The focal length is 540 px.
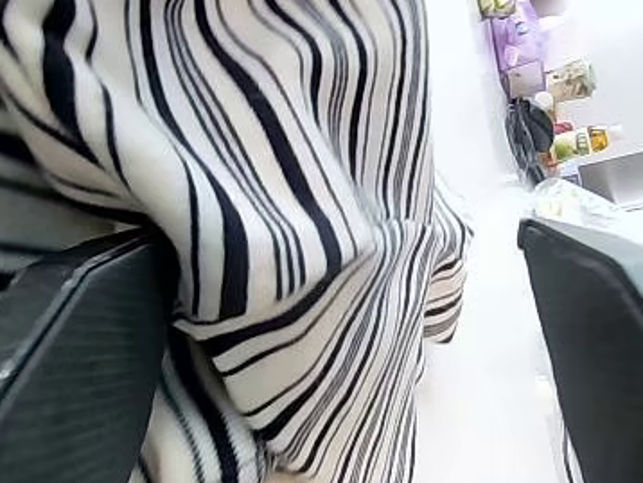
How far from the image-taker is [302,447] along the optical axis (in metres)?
0.135

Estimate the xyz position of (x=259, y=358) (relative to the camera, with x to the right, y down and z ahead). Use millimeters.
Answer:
(-12, 23, 111)

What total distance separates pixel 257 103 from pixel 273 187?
0.067 feet

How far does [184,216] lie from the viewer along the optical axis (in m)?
0.090

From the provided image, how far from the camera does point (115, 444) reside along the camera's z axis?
3.13 inches

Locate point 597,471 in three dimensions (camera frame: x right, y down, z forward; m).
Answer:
(0.038, 0.032, 0.075)

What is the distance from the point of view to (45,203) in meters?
0.090

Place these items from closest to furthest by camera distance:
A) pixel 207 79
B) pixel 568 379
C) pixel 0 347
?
pixel 0 347
pixel 568 379
pixel 207 79

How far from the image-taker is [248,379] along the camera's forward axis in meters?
0.112

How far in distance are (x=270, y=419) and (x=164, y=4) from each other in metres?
0.087

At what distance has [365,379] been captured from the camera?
0.505ft

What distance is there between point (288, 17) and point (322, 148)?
0.033m

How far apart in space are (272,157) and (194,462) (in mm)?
60

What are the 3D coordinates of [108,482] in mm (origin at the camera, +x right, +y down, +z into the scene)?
(-28, 32, 78)

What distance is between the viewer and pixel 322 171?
12.2 cm

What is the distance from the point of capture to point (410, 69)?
0.149 meters

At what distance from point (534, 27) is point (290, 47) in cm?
81.7

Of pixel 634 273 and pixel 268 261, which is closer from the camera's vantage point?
pixel 634 273

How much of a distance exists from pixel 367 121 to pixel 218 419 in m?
0.080

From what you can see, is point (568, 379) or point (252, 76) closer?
point (568, 379)

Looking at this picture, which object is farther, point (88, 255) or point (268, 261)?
point (268, 261)

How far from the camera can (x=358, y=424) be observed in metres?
0.158

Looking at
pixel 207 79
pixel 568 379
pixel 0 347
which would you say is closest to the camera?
pixel 0 347
